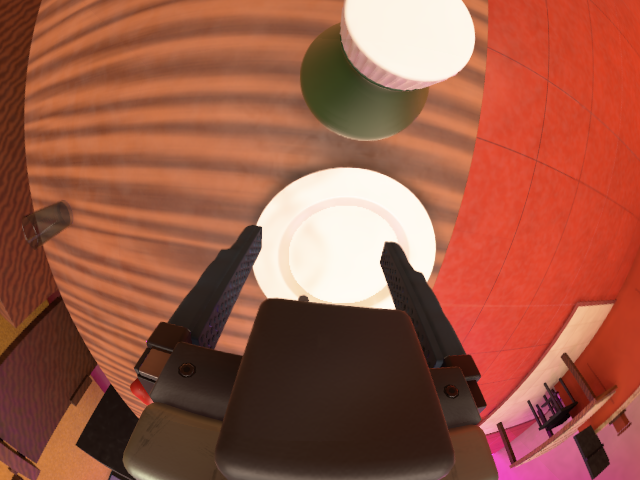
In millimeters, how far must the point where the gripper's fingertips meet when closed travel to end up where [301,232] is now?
177

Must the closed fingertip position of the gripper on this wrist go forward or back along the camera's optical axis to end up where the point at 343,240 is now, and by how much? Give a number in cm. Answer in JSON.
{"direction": "forward", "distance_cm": 17.7}

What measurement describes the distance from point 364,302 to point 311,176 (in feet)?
0.69

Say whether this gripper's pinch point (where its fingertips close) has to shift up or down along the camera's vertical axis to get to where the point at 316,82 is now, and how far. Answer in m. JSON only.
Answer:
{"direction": "up", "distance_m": 0.074}

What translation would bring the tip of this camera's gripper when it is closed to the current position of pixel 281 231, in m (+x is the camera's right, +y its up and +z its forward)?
(-0.052, 0.014, 0.163)

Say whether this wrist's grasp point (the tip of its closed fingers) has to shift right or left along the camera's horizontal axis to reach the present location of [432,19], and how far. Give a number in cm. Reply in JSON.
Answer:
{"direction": "right", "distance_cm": 2.5}

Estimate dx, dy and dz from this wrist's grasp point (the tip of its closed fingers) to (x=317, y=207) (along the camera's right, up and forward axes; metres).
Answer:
(-0.005, 0.044, 0.153)

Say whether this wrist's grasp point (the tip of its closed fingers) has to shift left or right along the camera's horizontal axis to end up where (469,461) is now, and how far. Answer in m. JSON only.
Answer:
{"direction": "right", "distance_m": 0.030}

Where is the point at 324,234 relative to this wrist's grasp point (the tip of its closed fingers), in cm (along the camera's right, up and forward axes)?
(0.4, 1.1, 17.4)

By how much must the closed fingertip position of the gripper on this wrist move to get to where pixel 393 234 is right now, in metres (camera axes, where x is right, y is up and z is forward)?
(0.098, 0.011, 0.171)

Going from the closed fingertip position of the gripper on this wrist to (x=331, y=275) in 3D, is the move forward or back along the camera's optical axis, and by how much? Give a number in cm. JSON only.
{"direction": "forward", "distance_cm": 20.1}

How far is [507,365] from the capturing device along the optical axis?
164.5 centimetres

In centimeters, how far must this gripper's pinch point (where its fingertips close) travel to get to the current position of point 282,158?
18.0

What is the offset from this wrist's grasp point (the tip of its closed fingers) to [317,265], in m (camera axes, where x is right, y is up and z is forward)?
(-0.005, -0.033, 0.195)

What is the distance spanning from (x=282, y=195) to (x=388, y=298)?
21.7 centimetres

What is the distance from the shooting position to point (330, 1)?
217 millimetres

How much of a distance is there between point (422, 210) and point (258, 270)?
9.38 inches

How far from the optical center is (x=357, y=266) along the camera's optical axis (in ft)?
1.19

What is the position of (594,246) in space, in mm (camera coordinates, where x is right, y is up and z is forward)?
(2091, -49, 1144)

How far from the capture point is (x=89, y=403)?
4.061 ft
